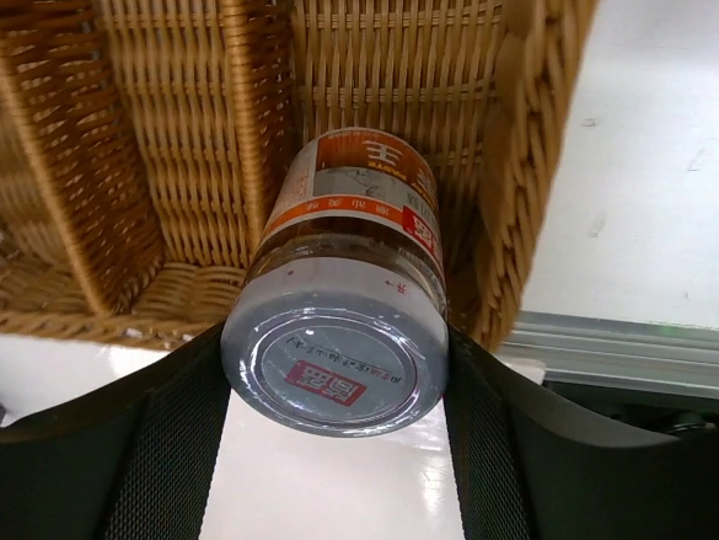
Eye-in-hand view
What's the 3D distance the spot at pixel (484, 106) to the spot at pixel (289, 203) (inches)? Reply in plain English. Answer: About 4.0 inches apart.
Taking the spot at pixel (186, 454) as the reference, how far behind it is the spot at pixel (239, 301) in depth (inches)? Reply in plain English. Answer: That's about 0.8 inches.
Measured from the camera, is the spot at pixel (289, 203) farther than the spot at pixel (331, 226)? Answer: Yes
For this image, determine the depth of the spot at pixel (429, 65). Answer in inches. Reply in plain English. Answer: The depth is 7.8 inches.
Does the gap between the lens and the spot at pixel (536, 95) exceed 4 inches? Answer: Yes
How far off is the spot at pixel (484, 106) from whoever took this picture (inches)? Reply in plain English. Answer: It's roughly 8.0 inches from the lens.
Could you work out the distance between the spot at pixel (186, 454) and the spot at pixel (331, 226) (inches)? Reply in plain English. Answer: Estimated: 2.6 inches.
